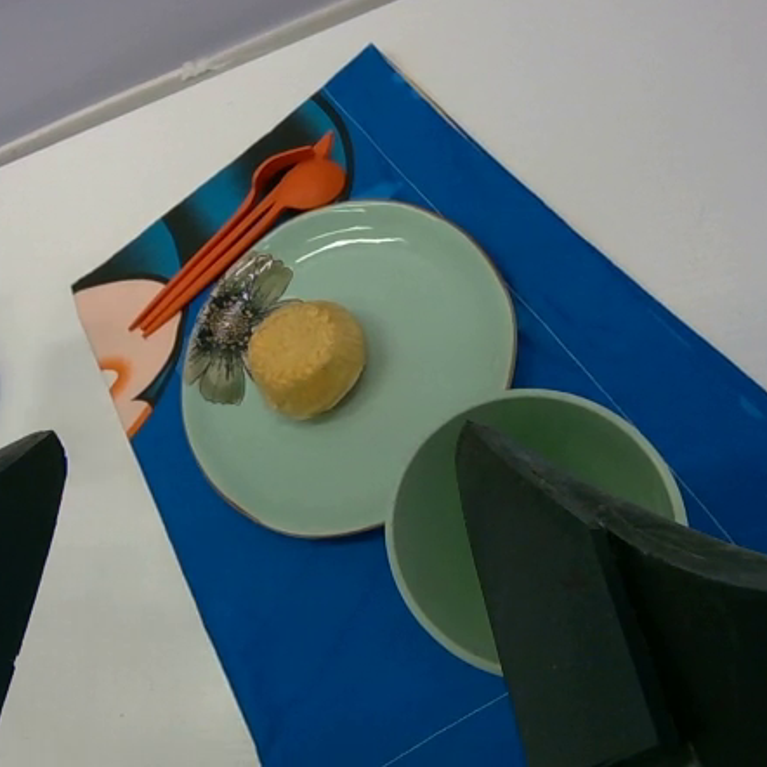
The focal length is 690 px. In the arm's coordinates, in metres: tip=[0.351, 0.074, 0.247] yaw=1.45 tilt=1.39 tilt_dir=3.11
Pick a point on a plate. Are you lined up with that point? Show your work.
Plate: at (427, 297)
Going straight down, the gripper lands at: (405, 541)
Offset right in the image ≈ -0.005 m (measured parallel to the ground, though from here the point appears right of the landing spot)
Offset up in the image ≈ 0.157 m
Image right, in the arm's axes = (cos(yaw), sin(yaw)) = (cos(1.45), sin(1.45)) = (0.121, 0.993)
Image up, in the arm's axes = (-sin(yaw), cos(yaw)) = (-0.993, 0.121)
Move = offset right × image right + offset up × image up = -0.005 × (0.121, 0.993) + 0.157 × (-0.993, 0.121) = (-0.157, 0.014) m
Goal = tip + move = (0.351, 0.074) + (-0.157, 0.014) = (0.194, 0.088) m
Length of the move = √((-0.157)² + 0.014²) = 0.158 m
Lined up (within 0.02 m)? 0.158 ≥ 0.02, so no
